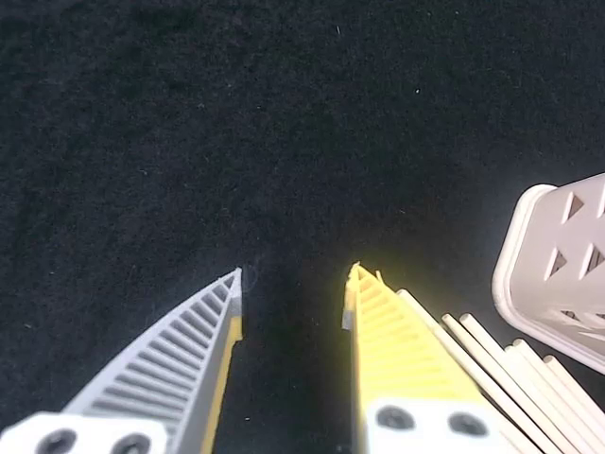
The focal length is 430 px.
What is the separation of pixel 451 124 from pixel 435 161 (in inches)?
0.82

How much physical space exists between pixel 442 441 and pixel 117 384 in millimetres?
60

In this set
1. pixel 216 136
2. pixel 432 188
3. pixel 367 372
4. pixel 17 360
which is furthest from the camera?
pixel 432 188

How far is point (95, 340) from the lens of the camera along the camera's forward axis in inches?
5.95

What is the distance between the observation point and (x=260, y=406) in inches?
6.37

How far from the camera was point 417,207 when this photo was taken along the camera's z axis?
0.627 feet

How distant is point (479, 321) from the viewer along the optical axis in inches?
7.47

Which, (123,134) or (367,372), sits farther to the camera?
(123,134)

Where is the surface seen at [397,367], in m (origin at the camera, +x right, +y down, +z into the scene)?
(0.023, 0.032, 0.093)

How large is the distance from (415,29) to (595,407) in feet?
0.637

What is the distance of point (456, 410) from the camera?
0.078 m

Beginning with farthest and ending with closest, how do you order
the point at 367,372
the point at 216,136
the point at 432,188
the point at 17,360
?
1. the point at 432,188
2. the point at 216,136
3. the point at 17,360
4. the point at 367,372

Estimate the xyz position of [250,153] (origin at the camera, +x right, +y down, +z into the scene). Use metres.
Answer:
(-0.017, -0.028, 0.176)

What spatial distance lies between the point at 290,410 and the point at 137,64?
0.146 meters

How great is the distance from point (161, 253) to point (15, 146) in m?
0.064

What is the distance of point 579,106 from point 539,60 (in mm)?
33

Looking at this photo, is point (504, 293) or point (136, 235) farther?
point (504, 293)

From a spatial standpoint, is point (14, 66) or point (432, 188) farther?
point (432, 188)

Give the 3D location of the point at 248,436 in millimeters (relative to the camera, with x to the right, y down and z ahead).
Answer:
(-16, 79, 159)

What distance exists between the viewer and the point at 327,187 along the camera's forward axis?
18.2 cm

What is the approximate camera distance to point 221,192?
170 mm

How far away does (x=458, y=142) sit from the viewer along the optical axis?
7.96 inches

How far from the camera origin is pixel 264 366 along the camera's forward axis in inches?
6.47
